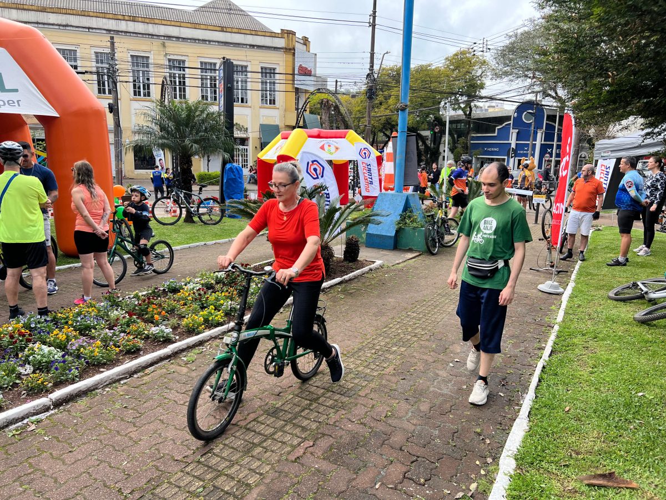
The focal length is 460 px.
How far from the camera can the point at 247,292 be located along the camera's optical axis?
3285 millimetres

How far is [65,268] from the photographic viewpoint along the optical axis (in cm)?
818

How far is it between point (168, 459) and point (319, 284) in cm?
162

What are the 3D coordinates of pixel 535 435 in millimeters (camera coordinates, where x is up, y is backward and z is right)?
(-1362, -3389, 1488)

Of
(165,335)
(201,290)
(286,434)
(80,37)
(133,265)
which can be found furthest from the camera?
(80,37)

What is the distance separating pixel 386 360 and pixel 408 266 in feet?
14.7

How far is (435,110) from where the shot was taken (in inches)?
1748

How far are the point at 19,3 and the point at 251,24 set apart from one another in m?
17.0

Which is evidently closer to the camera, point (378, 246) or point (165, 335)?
point (165, 335)

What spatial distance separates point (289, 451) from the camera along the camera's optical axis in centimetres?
327

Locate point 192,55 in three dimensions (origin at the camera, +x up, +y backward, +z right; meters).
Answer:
(15.00, -35.62, -10.81)

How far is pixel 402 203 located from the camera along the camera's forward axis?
34.2ft

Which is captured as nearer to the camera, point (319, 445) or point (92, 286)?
point (319, 445)

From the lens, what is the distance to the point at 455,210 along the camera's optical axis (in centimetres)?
1137

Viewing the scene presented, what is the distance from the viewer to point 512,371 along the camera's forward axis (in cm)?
460

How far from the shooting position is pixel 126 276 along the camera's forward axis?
7957 millimetres

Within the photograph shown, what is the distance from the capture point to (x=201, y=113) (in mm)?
17344

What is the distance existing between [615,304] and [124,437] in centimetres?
628

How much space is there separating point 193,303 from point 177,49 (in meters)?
34.8

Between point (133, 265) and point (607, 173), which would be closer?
point (133, 265)

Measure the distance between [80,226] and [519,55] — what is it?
40.4 meters

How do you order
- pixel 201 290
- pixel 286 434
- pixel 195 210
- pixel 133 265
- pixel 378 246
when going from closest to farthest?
pixel 286 434, pixel 201 290, pixel 133 265, pixel 378 246, pixel 195 210

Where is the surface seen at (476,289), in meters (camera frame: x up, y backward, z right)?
(-0.33, -3.91, 1.21)
